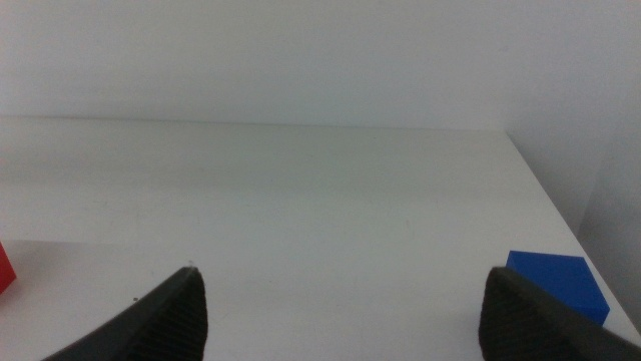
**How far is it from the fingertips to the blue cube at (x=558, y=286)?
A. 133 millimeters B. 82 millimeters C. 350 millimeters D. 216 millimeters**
D.

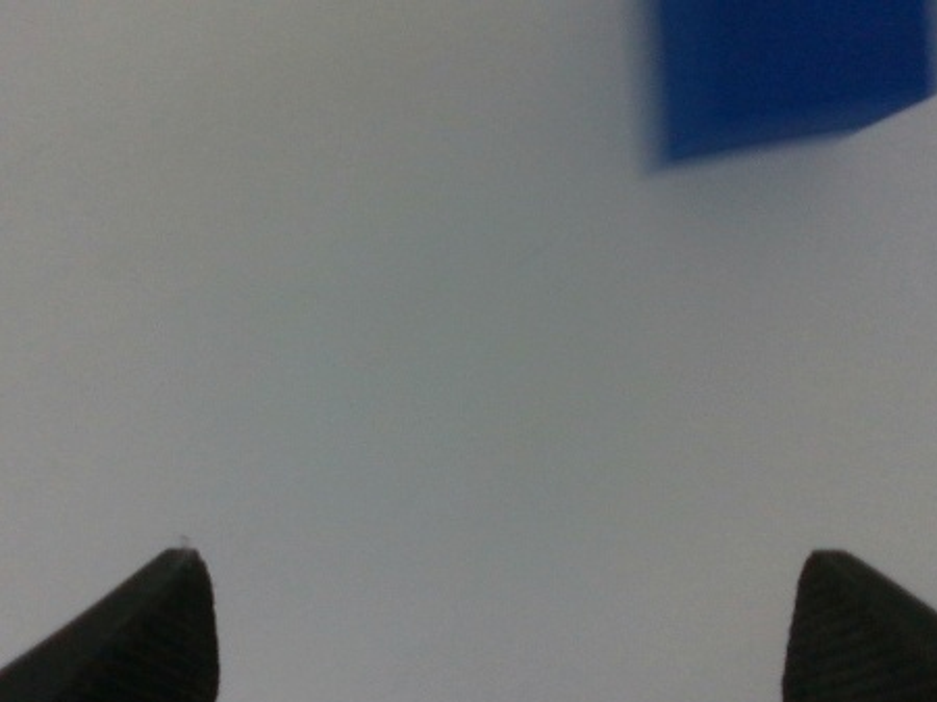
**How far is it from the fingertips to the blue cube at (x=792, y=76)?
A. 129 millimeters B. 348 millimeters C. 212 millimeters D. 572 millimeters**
A.

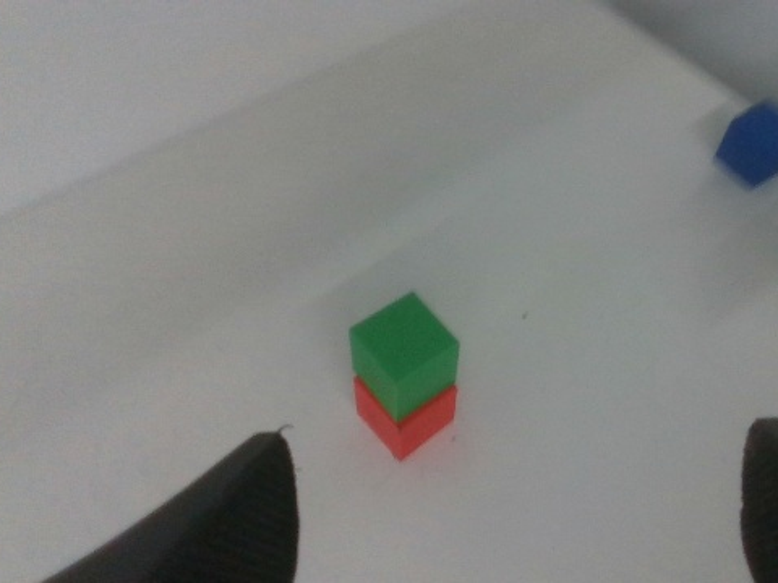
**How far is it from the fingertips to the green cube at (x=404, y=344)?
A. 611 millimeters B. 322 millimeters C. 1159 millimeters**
B.

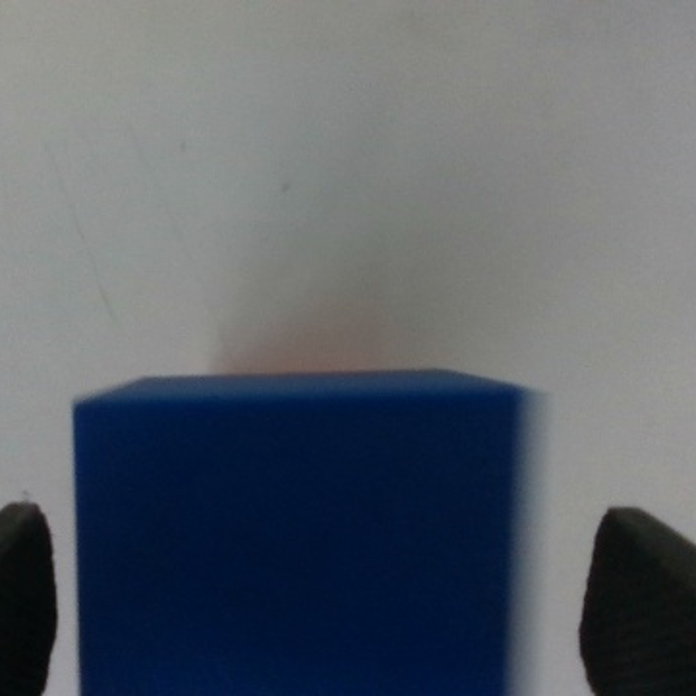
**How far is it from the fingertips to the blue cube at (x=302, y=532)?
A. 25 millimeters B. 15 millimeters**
A.

